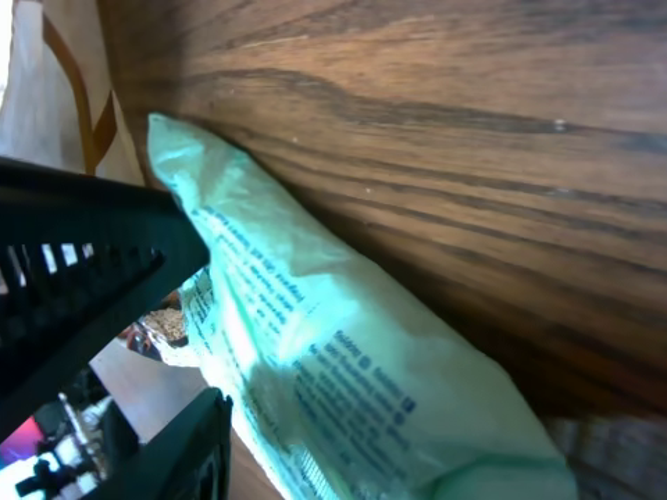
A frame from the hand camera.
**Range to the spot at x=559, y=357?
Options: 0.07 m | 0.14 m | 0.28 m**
0.07 m

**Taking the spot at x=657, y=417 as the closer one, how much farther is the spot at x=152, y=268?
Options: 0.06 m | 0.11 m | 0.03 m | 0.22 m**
0.06 m

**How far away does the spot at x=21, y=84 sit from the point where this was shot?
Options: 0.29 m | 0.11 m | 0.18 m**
0.18 m

